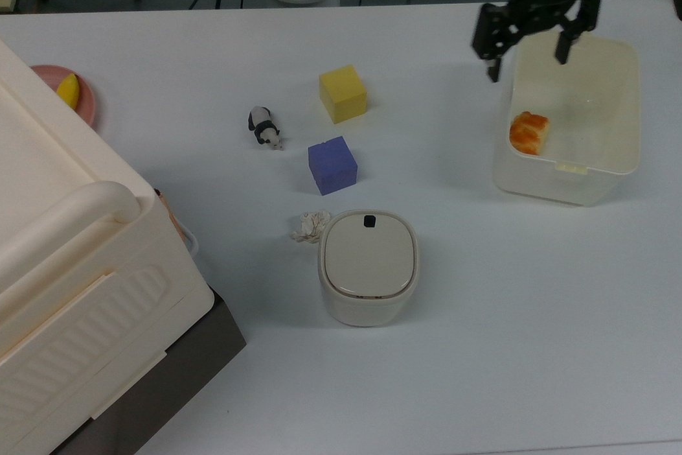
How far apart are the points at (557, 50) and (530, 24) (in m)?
0.10
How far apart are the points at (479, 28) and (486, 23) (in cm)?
2.0
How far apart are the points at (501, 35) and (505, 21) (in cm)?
1.7
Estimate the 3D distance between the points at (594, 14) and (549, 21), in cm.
6.1
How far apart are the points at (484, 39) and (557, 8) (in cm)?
8.8
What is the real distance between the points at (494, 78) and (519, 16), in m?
0.09
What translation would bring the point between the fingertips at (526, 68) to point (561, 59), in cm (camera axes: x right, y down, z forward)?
4.3, -0.9, -0.5
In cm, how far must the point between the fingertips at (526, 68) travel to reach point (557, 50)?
4.6
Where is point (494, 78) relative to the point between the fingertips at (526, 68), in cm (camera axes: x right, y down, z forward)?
-4.6, 1.7, -1.5
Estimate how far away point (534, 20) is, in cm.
66.2
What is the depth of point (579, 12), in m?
0.71
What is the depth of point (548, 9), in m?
0.67
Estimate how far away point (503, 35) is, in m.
0.69
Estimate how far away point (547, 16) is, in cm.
67.4
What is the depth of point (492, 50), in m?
0.70
